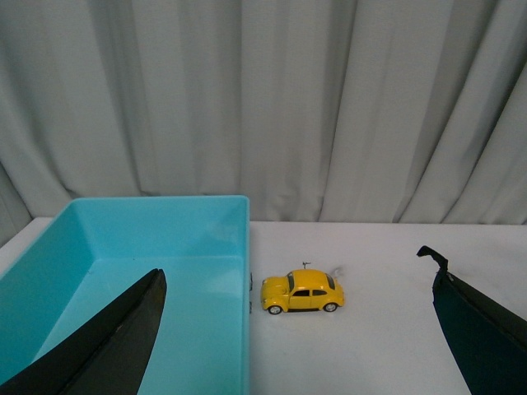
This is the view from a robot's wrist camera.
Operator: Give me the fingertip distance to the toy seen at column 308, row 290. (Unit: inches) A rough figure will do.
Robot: 12 in.
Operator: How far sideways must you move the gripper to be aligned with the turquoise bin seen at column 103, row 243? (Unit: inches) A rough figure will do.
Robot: 10 in to the left.
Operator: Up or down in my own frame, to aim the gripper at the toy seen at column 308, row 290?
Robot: Down.
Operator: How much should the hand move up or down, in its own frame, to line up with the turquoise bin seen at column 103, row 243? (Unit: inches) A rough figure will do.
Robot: 9 in down.
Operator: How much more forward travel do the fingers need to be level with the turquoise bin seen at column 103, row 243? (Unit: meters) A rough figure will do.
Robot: 0.31 m.
